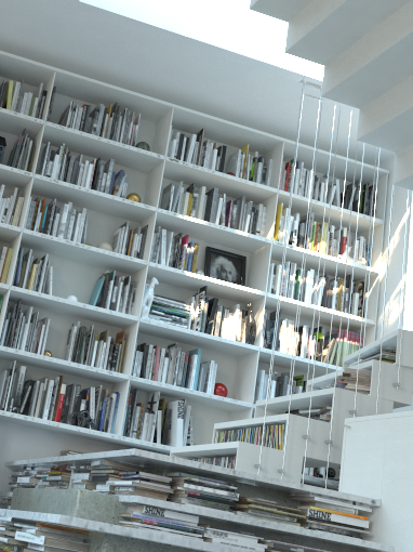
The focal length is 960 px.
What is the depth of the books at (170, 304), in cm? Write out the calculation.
Endpoints: (152, 303), (190, 306)
Actual span: about 25.1 cm
Span in the image = sqrt((190 - 152)^2 + (306 - 303)^2) = 38 px
Depth = focal length * actual span / span in the image = 960 * 25.1 / 38 = 634.1 cm
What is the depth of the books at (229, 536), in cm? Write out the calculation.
Endpoints: (203, 535), (263, 545)
Actual span: about 23.8 cm
Span in the image = sqrt((263 - 203)^2 + (545 - 535)^2) = 61 px
Depth = focal length * actual span / span in the image = 960 * 23.8 / 61 = 374.6 cm
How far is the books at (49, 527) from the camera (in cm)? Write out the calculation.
Endpoints: (11, 521), (88, 534)
Actual span: about 25.9 cm
Span in the image = sqrt((88 - 11)^2 + (534 - 521)^2) = 78 px
Depth = focal length * actual span / span in the image = 960 * 25.9 / 78 = 318.8 cm
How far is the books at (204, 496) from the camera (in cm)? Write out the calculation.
Endpoints: (170, 494), (237, 500)
Actual span: about 27.2 cm
Span in the image = sqrt((237 - 170)^2 + (500 - 494)^2) = 67 px
Depth = focal length * actual span / span in the image = 960 * 27.2 / 67 = 389.7 cm
